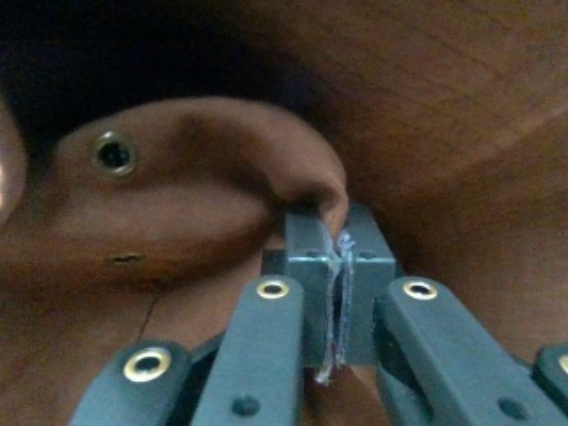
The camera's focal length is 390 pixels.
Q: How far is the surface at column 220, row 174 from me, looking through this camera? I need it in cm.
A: 11.3 centimeters.
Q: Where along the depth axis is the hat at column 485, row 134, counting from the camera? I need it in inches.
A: 4.2 inches.
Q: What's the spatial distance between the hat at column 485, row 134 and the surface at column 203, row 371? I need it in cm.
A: 9.4 centimeters.
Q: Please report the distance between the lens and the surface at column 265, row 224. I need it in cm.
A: 12.9 centimeters.
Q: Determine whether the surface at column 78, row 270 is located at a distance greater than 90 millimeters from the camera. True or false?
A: True.
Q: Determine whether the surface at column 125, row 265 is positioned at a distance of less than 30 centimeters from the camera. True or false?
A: True.
